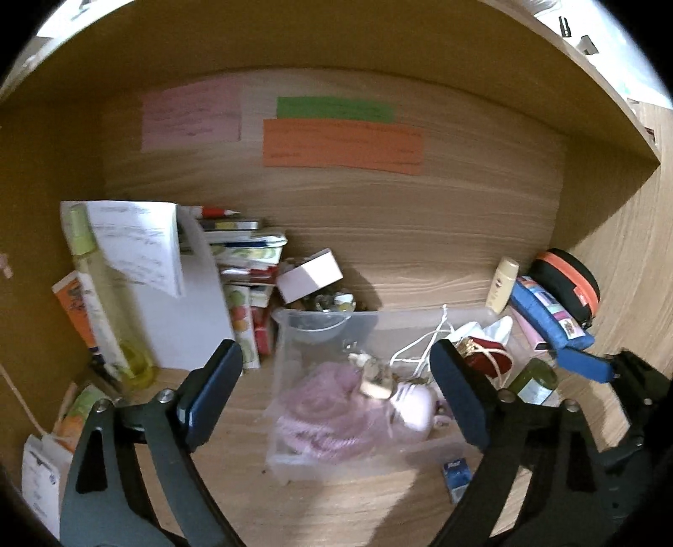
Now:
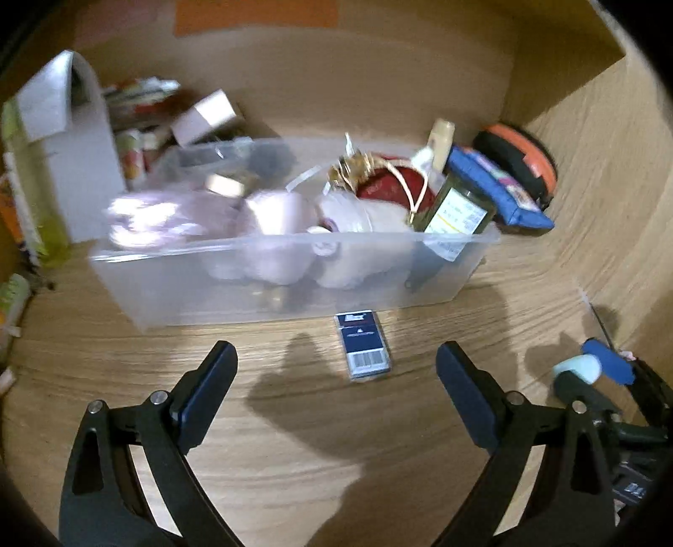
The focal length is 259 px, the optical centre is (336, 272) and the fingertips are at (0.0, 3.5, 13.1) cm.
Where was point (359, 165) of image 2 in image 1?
[462, 350]
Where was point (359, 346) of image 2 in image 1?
[459, 483]
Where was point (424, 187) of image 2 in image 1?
[510, 369]
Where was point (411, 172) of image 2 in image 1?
[502, 356]
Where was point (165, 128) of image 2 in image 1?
[272, 285]
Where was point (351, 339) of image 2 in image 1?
[453, 479]
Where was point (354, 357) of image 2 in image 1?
[456, 491]
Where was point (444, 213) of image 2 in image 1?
[524, 394]
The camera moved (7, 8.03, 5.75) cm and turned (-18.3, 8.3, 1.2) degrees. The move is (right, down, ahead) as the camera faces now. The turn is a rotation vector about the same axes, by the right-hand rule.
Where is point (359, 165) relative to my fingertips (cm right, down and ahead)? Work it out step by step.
In image 1: (462, 350)
Lens distortion: too large to triangulate
Depth ≈ 19.0 cm
Right of the camera ≈ 1.8 cm
Down from the camera ≈ -8.3 cm
Offset = (right, down, depth) - fingertips = (1.8, -8.3, 19.0) - (0.0, 3.5, 13.1) = (1.8, -11.8, 5.9) cm
Between the fingers? no
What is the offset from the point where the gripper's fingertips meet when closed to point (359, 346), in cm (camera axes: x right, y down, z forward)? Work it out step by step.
In image 1: (459, 483)
Lens distortion: too large to triangulate
Depth ≈ 16.1 cm
Right of the camera = (x - centre x) * depth / focal length = (359 - 336) * 16.1 / 259 = 1.4 cm
Down from the camera = (y - centre y) * depth / focal length = (346 - 272) * 16.1 / 259 = 4.6 cm
Offset = (right, down, depth) - fingertips = (1.4, 4.6, 16.1) - (0.0, 3.5, 13.1) = (1.4, 1.1, 3.0) cm
Between the fingers? no
